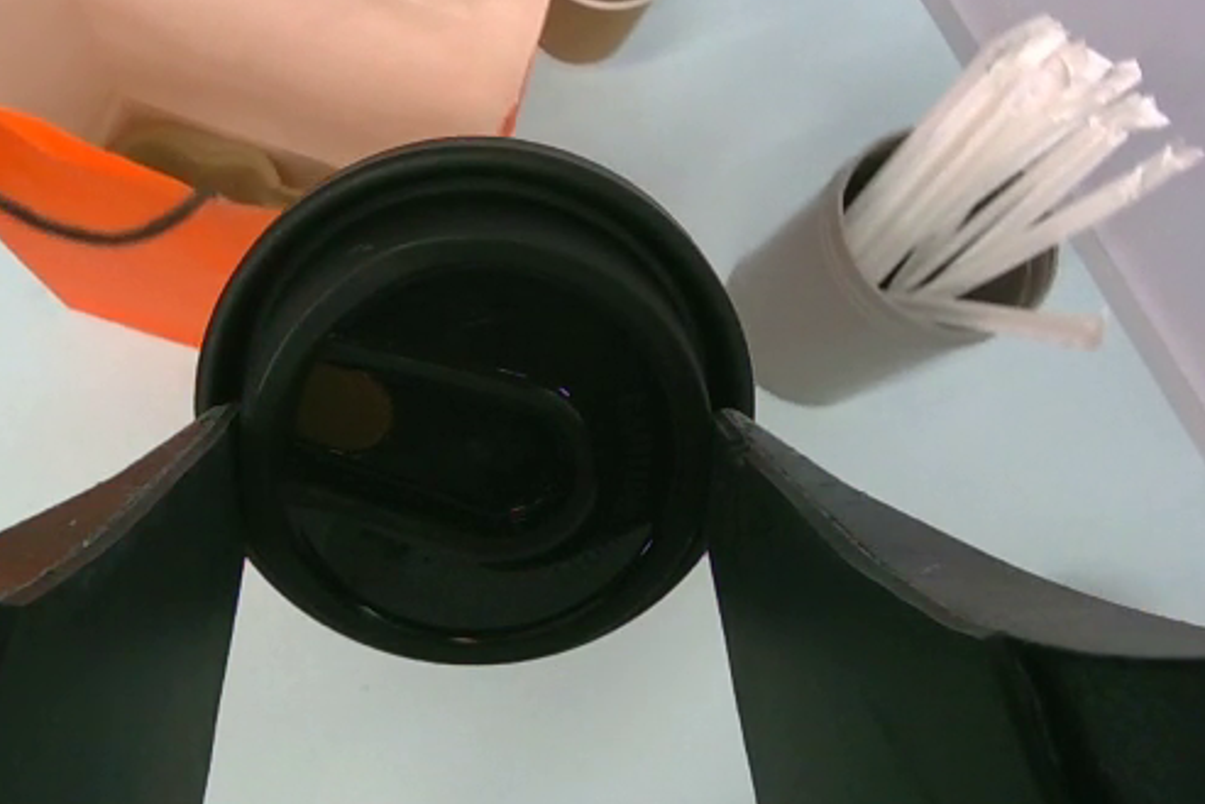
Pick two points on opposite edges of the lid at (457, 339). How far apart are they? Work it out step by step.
Actual size ~ 8.5 cm
Endpoints: (392, 155), (567, 645)
Size in the image = sqrt((567 - 392)**2 + (645 - 155)**2) = 520 px
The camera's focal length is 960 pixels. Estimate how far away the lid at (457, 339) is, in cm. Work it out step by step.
Distance from the camera = focal length * actual size / size in the image = 960 * 8.5 / 520 = 15.7 cm
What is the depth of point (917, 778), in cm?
7.5
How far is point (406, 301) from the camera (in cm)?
14.4
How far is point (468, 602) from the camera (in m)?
0.157
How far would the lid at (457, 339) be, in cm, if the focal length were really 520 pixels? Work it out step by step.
Distance from the camera = focal length * actual size / size in the image = 520 * 8.5 / 520 = 8.5 cm
